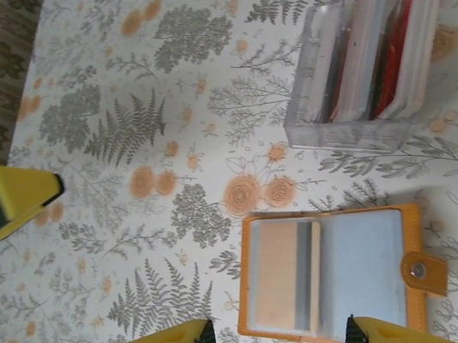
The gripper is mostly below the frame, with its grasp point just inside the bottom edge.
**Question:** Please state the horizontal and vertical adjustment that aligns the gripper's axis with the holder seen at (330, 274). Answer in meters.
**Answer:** 0.042 meters right, 0.088 meters down

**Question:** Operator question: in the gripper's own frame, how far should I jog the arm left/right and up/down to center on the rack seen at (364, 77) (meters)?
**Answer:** 0.056 meters right, 0.056 meters up

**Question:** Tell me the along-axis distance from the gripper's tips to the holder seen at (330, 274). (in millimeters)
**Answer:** 144 millimeters

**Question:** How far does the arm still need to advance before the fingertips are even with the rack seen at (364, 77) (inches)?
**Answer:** 6.2 inches

